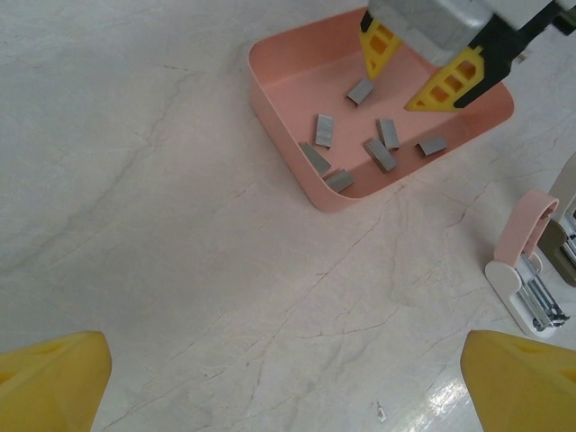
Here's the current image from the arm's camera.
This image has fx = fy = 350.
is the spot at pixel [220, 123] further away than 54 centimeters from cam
nope
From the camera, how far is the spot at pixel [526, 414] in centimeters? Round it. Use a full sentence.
The camera is separated from the spot at pixel [526, 414] by 7 centimeters.
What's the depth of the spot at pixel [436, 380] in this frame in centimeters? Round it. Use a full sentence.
In camera coordinates, the spot at pixel [436, 380] has a depth of 23 centimeters.
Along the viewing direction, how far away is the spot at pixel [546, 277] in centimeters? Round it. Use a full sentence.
Looking through the camera, the spot at pixel [546, 277] is about 28 centimeters away.
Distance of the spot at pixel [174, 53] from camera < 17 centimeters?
nope
